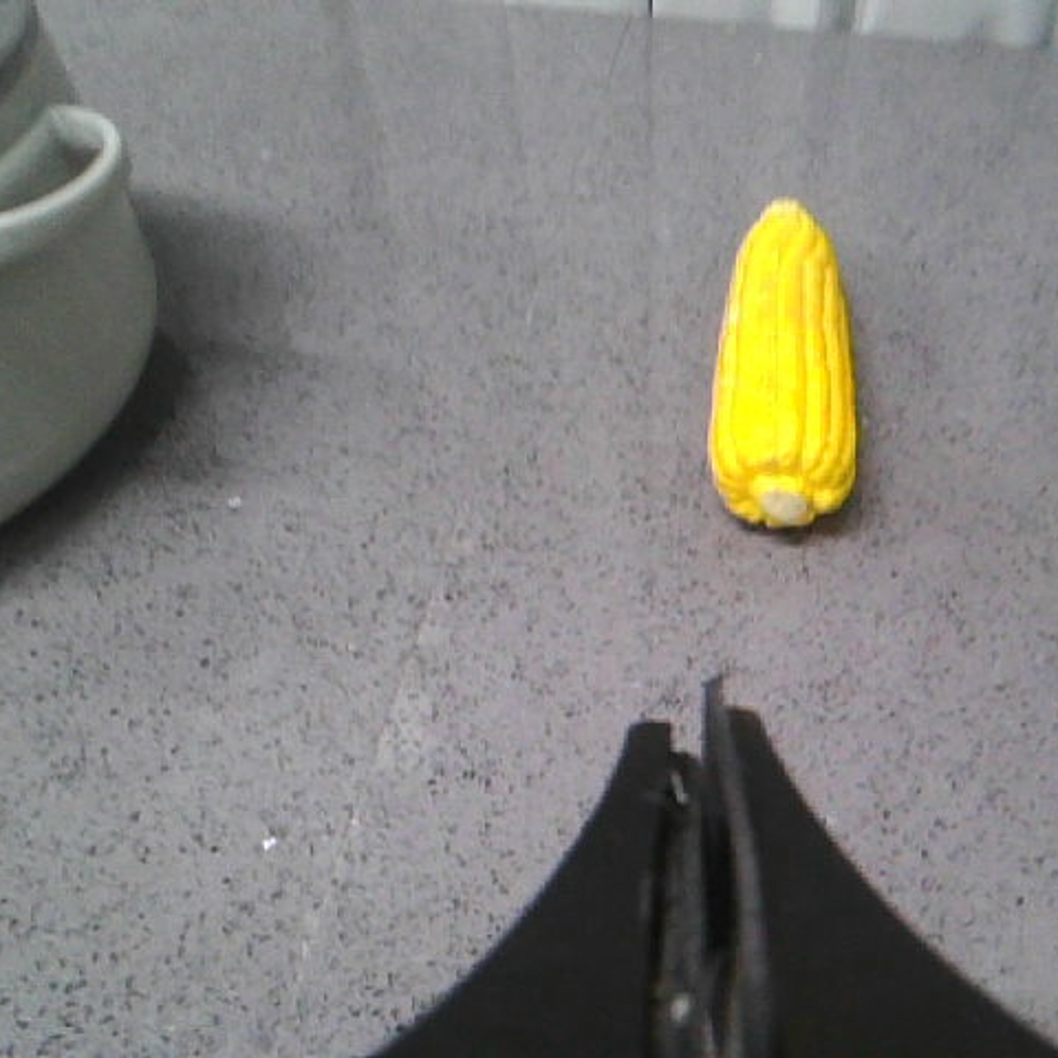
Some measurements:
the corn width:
5 cm
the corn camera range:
36 cm
